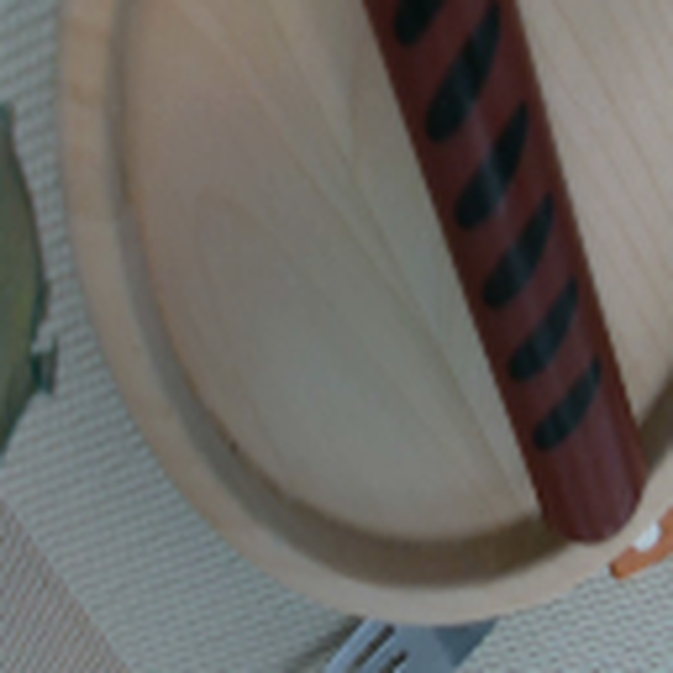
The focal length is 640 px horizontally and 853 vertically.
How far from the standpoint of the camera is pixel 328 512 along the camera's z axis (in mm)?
131

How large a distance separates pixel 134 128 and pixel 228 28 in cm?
2.0

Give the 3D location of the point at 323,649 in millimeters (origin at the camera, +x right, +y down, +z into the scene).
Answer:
(-3, 54, 151)

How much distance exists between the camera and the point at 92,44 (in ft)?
0.320

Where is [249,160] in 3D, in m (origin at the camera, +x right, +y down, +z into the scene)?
(-0.014, -0.023, 0.108)

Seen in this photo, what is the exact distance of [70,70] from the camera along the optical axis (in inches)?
3.87

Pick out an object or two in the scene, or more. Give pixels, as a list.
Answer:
- brown stick (512, 265)
- tan plate (239, 318)

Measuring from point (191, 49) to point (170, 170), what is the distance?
0.59 inches

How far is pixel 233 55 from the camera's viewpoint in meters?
0.102

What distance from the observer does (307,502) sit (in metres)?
0.130

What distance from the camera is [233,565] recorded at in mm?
142

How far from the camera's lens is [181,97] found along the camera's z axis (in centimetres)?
10.3

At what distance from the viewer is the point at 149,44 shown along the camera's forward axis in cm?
10.0
